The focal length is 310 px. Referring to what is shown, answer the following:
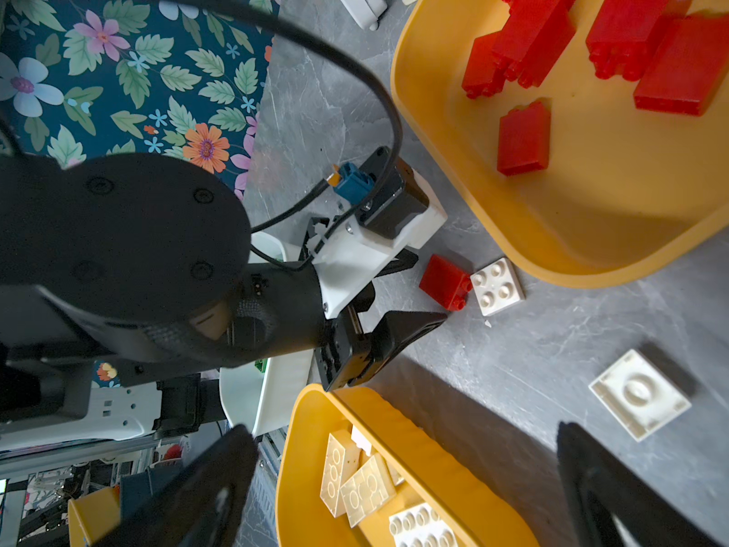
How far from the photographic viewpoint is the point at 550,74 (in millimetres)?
206

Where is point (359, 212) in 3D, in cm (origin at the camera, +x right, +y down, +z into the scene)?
(-0.2, -3.1, 16.7)

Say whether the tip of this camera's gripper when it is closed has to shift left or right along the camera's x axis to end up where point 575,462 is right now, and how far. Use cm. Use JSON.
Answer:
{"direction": "right", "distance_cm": 4.6}

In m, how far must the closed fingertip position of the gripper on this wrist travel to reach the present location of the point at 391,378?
0.217

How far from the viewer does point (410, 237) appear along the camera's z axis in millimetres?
170

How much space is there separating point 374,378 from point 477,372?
124mm

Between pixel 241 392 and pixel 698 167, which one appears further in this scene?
pixel 241 392

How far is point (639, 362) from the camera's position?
14.7 cm

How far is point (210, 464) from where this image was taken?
0.081 meters

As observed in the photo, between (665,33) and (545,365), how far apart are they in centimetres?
19.5

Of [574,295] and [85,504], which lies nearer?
[574,295]

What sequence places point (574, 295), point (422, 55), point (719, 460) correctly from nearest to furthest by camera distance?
1. point (719, 460)
2. point (574, 295)
3. point (422, 55)

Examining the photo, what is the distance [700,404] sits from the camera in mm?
134

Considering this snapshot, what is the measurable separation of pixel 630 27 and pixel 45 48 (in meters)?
0.859

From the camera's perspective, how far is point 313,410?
1.049 ft

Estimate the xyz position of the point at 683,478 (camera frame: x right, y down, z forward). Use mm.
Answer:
(159, 97, 137)

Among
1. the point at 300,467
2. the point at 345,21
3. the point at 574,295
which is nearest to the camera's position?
the point at 574,295

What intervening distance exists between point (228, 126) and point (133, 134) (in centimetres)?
18.1

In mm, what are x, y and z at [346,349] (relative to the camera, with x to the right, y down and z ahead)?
(-10, 44, 195)

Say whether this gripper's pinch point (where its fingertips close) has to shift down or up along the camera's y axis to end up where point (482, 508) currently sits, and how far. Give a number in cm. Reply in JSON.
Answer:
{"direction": "down", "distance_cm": 8.6}

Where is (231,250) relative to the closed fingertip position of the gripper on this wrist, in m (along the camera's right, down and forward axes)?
(-0.061, -0.056, 0.030)

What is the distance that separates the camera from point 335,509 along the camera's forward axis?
0.315 meters

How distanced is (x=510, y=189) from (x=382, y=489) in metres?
0.261

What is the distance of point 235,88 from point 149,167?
0.763 meters

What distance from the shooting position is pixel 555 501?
182mm

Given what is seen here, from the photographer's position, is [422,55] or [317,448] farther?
[317,448]

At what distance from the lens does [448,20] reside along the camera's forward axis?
0.793ft
